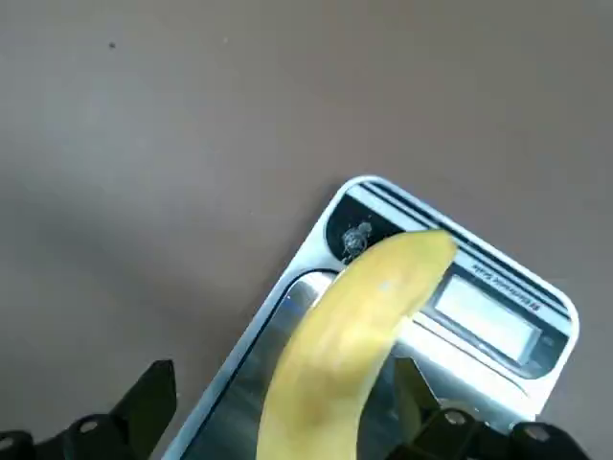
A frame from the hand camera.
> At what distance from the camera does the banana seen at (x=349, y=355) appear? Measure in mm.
151 mm
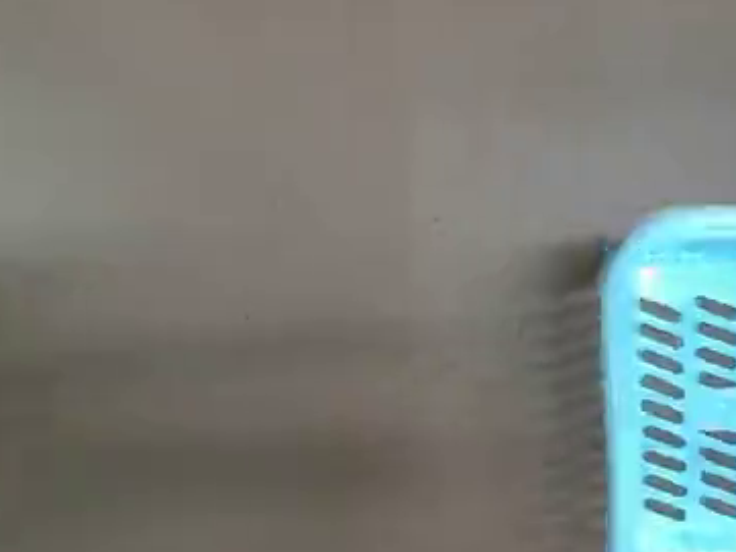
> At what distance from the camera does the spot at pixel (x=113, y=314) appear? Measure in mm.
589 mm
